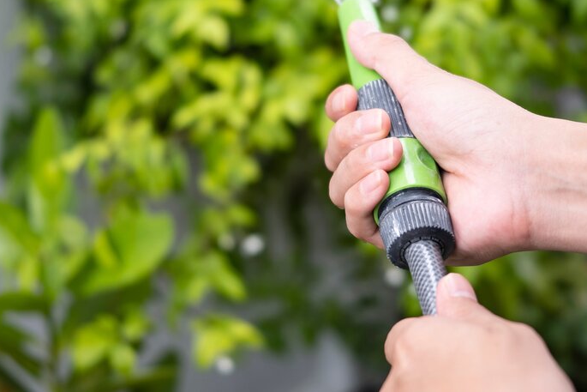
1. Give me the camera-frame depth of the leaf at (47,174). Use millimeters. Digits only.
1032
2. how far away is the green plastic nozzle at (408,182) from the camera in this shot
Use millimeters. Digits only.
590
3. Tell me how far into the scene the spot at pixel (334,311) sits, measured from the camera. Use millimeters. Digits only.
1380
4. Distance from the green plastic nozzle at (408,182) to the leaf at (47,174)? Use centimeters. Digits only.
52.9
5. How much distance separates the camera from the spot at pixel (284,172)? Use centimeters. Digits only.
125.6
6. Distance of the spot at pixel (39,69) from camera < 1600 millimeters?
Yes.
